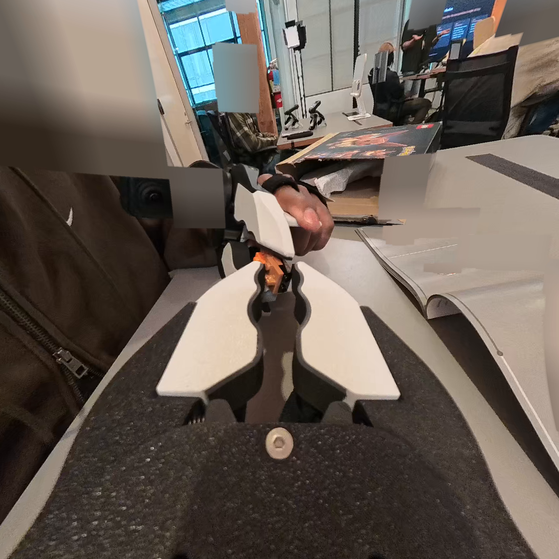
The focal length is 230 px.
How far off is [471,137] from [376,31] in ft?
17.612

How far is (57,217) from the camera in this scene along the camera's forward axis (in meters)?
0.217

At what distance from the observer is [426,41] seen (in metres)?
3.677

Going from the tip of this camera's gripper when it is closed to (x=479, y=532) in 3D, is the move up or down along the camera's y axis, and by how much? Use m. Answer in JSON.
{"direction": "down", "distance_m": 0.051}

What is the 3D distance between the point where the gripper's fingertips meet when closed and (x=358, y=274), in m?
0.177

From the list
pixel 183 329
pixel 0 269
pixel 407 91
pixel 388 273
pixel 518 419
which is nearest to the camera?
pixel 183 329

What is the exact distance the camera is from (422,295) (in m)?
0.227

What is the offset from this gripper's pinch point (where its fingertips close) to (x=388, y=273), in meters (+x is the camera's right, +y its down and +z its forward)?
(0.133, 0.001, 0.140)

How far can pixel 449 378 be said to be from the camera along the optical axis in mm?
181

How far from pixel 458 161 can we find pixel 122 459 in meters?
0.704

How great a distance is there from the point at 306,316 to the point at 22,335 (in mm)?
227

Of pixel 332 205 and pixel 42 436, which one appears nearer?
pixel 42 436

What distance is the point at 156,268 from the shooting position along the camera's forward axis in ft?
1.130

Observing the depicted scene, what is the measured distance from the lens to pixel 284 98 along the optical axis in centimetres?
490.5

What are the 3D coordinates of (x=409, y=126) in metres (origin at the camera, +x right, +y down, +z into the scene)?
(0.293, -0.345, 0.529)

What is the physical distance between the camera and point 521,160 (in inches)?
18.39

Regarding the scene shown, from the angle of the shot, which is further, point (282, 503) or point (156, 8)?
point (156, 8)

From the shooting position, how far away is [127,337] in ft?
0.927

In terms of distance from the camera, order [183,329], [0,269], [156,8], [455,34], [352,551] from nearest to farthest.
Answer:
[352,551]
[183,329]
[0,269]
[156,8]
[455,34]

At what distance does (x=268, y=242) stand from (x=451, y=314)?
0.650ft

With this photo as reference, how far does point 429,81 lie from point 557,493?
237.80 inches

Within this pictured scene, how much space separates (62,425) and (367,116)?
2313 millimetres

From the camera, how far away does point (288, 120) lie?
2072 millimetres

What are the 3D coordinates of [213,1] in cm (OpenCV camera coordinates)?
(-109.7, -464.4, 391.9)

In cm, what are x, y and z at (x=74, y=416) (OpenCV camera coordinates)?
(-18.6, 12.4, 21.3)

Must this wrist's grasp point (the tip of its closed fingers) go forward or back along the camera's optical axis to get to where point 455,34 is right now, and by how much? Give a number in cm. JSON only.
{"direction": "forward", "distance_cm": 386.4}
